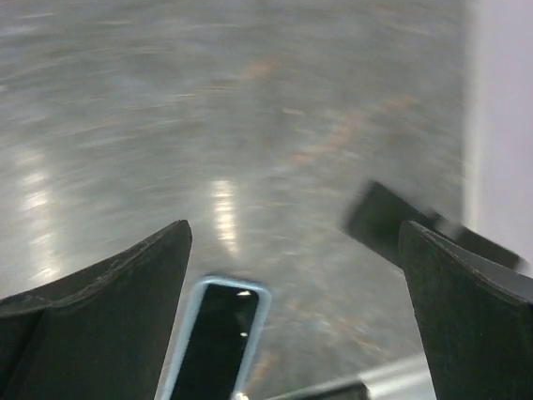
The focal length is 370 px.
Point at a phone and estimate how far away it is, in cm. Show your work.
Pixel: (228, 308)
Endpoints: (179, 333), (253, 352)
Span in pixels = √((253 − 179)² + (352 − 333)²) = 76 px
True span ≈ 8.3 cm
Depth = focal length × true span / span in pixels = 370 × 8.3 / 76 = 40.4 cm
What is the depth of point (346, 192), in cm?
42.0
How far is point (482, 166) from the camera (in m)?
0.473
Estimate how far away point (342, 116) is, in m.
0.407
